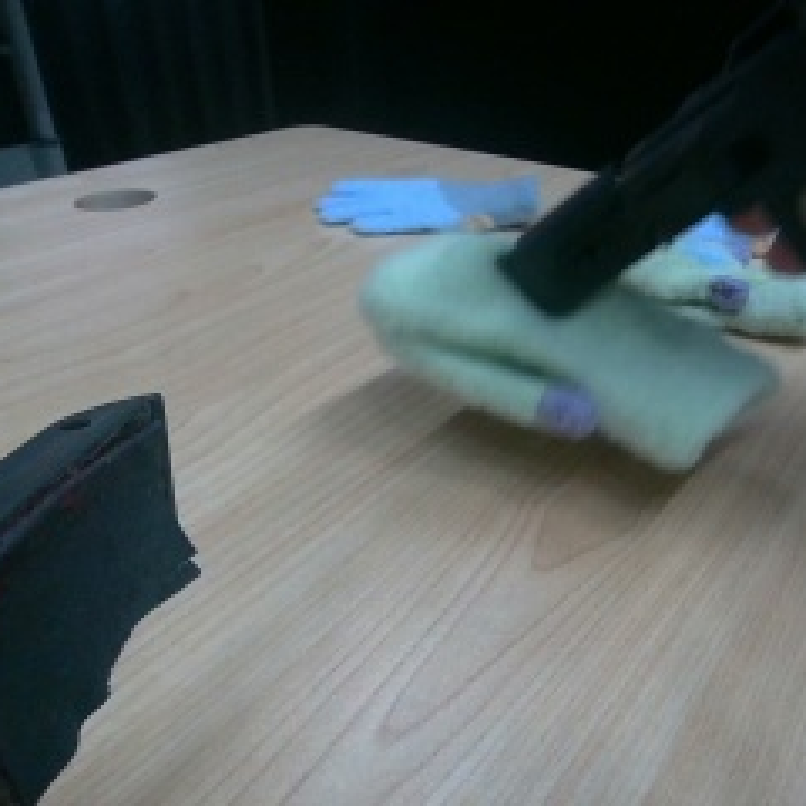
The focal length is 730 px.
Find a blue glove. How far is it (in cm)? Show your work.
Position in the image: (381, 206)
Edges: (317, 207), (535, 203)
Size in pixels = sqrt((535 - 317)^2 + (207 - 203)^2) = 218 px
Real size: about 12.9 cm
Distance = focal length * real size / size in pixels = 730 * 12.9 / 218 = 43.2 cm
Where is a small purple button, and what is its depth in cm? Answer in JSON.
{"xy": [565, 408], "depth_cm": 19.9}
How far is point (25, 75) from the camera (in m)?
1.490
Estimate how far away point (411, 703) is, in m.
0.154
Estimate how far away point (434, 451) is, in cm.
23.2
